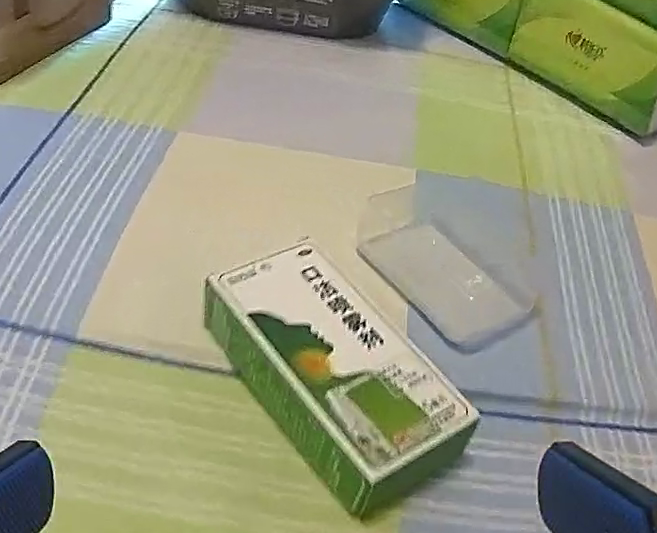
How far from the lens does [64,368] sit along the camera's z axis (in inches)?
11.73

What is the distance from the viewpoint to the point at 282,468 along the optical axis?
0.28 meters

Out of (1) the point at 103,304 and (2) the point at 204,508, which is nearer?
(2) the point at 204,508

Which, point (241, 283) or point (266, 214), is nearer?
point (241, 283)

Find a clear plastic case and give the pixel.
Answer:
(448, 267)

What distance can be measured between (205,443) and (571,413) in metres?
0.16

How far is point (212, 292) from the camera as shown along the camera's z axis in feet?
1.01

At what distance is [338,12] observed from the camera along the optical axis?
0.54 m

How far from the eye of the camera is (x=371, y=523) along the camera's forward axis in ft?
0.88

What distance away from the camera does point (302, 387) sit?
275 millimetres

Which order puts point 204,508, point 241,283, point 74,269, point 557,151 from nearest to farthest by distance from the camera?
point 204,508 < point 241,283 < point 74,269 < point 557,151

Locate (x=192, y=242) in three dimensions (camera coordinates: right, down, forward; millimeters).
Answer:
(-67, -12, 367)

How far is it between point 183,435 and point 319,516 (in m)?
0.06

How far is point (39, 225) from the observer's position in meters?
0.36

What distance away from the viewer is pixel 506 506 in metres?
0.28

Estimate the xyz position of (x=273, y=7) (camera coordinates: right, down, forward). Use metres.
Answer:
(-0.040, -0.194, 0.536)

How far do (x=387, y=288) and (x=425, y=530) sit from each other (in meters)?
0.13

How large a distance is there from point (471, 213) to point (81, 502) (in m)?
0.27
